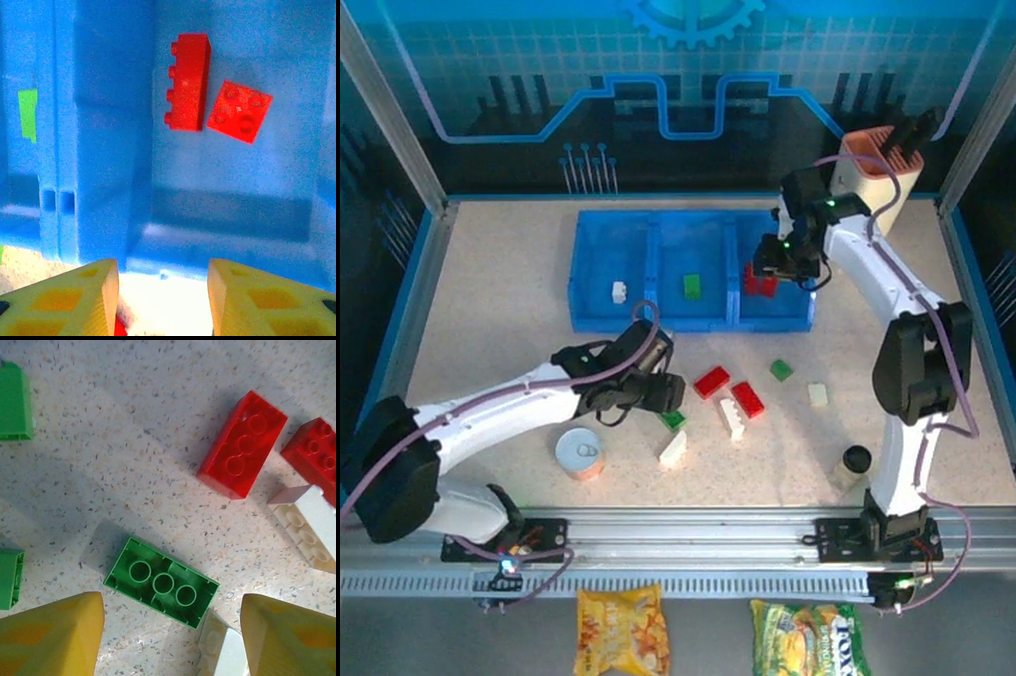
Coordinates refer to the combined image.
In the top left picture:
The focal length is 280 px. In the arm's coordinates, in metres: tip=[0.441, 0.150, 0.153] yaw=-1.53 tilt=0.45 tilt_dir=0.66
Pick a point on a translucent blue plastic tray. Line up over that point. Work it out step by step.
Translucent blue plastic tray: pixel (101, 140)
Going straight down, the gripper lands at: (207, 197)
Error right in the image ≈ -0.046 m
Error up in the image ≈ 0.046 m
Image right, in the arm's axes = (cos(yaw), sin(yaw)) = (cos(-1.53), sin(-1.53)) = (0.041, -0.999)
Image up, in the arm's axes = (-sin(yaw), cos(yaw)) = (0.999, 0.041)
Move = error right × image right + error up × image up = -0.046 × (0.041, -0.999) + 0.046 × (0.999, 0.041) = (0.044, 0.048) m
Goal = tip + move = (0.441, 0.150) + (0.044, 0.048) = (0.485, 0.198) m
Distance to move = √(0.044² + 0.048²) = 0.065 m
Already lined up (within 0.02 m)? 0.065 ≥ 0.02, so no
